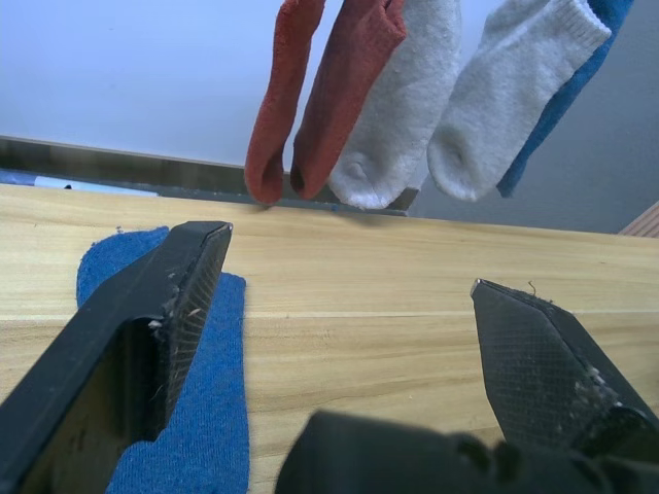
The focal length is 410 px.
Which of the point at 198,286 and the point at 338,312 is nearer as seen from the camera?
the point at 198,286

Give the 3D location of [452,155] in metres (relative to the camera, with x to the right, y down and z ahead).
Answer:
(0.124, -0.092, 0.397)

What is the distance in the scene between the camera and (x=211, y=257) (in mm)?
81

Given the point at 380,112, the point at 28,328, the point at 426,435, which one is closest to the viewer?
the point at 426,435

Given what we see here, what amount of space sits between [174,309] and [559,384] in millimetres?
66

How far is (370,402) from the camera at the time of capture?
0.905ft

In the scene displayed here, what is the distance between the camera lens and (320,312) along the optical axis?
0.316 m

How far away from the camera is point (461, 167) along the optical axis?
39.8 centimetres

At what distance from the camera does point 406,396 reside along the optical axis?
11.27 inches

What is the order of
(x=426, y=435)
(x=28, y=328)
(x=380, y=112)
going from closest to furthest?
(x=426, y=435), (x=28, y=328), (x=380, y=112)

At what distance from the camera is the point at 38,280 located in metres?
0.268

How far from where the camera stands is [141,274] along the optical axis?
0.069 metres

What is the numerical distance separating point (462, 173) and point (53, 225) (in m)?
0.359

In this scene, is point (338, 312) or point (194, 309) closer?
point (194, 309)

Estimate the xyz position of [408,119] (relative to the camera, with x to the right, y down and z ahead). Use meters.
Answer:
(0.068, -0.108, 0.339)

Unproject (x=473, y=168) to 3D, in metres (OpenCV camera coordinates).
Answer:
(0.141, -0.078, 0.388)

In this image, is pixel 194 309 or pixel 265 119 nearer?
pixel 194 309

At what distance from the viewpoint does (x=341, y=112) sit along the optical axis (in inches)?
12.07

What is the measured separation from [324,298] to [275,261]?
52 millimetres

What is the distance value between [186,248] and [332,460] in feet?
0.150

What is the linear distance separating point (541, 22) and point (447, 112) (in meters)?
0.100

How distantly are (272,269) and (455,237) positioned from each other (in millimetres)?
206

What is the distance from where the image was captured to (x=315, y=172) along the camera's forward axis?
35.4 cm
